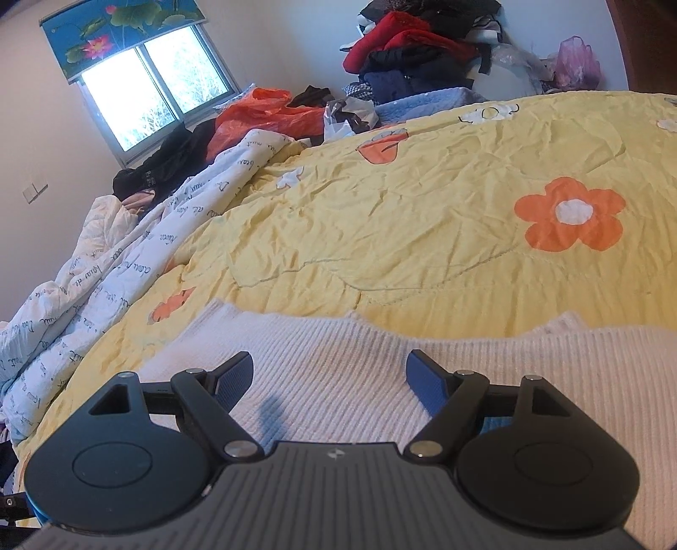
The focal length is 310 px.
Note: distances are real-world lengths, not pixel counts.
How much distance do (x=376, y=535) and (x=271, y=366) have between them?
138mm

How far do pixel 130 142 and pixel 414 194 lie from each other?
2179 mm

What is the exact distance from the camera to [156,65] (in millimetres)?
1645

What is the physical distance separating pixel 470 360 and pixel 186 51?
277.1 cm

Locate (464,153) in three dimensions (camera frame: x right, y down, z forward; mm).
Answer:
(152, -152, 325)

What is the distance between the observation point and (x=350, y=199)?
0.357 m

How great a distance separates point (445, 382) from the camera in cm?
9.1

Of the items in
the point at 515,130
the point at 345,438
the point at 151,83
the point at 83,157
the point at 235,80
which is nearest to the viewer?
the point at 345,438

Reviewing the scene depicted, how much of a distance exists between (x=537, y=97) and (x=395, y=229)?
0.413 metres

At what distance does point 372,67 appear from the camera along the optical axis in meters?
1.332

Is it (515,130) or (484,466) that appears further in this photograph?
(515,130)

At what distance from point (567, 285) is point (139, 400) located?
20.6 centimetres

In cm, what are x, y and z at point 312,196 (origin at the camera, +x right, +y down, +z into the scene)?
(-3.0, -11.7, 41.1)

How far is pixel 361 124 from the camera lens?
68.8 cm

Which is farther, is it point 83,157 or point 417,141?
point 83,157

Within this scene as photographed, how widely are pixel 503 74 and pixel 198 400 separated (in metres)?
1.748

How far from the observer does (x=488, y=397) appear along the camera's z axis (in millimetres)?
78

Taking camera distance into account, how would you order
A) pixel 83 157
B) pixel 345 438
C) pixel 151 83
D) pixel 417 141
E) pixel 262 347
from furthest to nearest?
pixel 151 83 > pixel 83 157 > pixel 417 141 > pixel 262 347 > pixel 345 438

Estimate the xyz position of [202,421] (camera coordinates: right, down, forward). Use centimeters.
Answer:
(-3.1, 3.2, 6.4)

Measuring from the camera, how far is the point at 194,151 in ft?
3.005

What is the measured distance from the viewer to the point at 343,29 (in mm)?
1786

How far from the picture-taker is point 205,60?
1912 millimetres

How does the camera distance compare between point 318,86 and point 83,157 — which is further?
point 318,86
